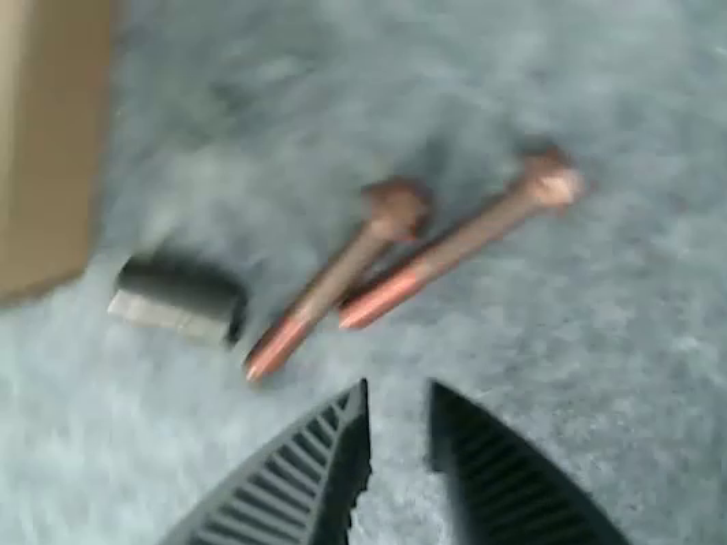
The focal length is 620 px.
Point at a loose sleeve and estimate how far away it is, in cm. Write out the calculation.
Location: (179, 298)
Endpoints: (171, 328), (195, 255)
Size in the image = sqrt((195 - 171)^2 + (328 - 255)^2) = 77 px
Actual size: about 2.1 cm
Distance from the camera = focal length * actual size / size in the image = 620 * 2.1 / 77 = 16.9 cm
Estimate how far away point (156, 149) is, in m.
0.158
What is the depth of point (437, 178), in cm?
15.6
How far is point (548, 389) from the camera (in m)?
0.177
